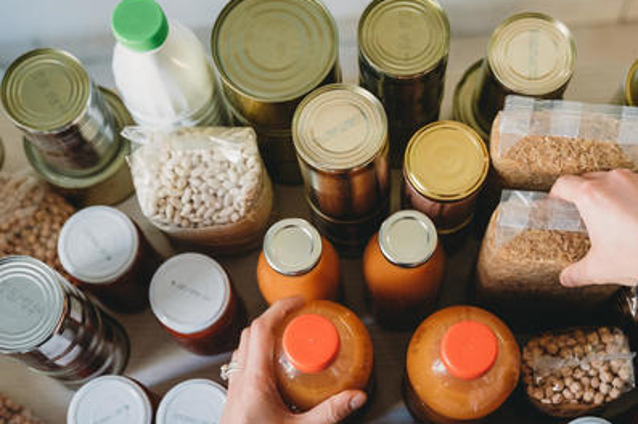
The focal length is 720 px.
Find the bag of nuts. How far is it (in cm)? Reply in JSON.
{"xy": [203, 185], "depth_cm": 54.5}
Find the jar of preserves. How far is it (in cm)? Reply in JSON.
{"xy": [460, 368], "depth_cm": 45.3}
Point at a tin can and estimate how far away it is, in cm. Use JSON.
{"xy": [44, 322], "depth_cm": 51.3}
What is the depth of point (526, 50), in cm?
55.3
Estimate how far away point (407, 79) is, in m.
0.543
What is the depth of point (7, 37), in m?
0.703
